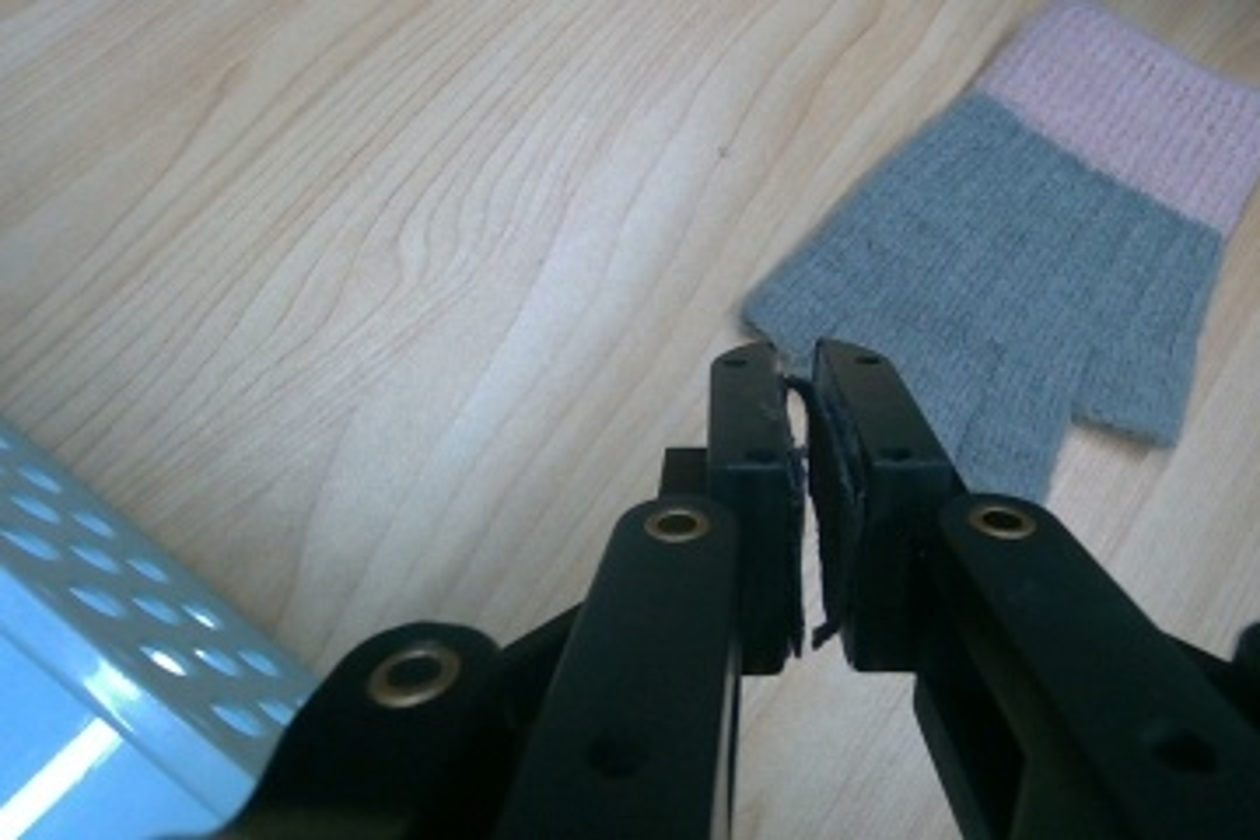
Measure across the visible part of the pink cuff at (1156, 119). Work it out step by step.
Physical span ≈ 8.9 cm
Edge pixels: (1012, 42), (1259, 174)
Span in pixels = √((1259 - 1012)² + (174 - 42)²) = 280 px
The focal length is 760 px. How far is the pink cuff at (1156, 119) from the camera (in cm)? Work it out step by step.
Distance = focal length · physical span / span in pixels = 760 · 8.9 / 280 = 24.2 cm
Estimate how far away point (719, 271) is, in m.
0.209
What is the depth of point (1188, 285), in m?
0.221
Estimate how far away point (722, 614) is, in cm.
6.5
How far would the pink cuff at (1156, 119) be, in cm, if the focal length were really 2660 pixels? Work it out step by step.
Distance = focal length · physical span / span in pixels = 2660 · 8.9 / 280 = 84.5 cm
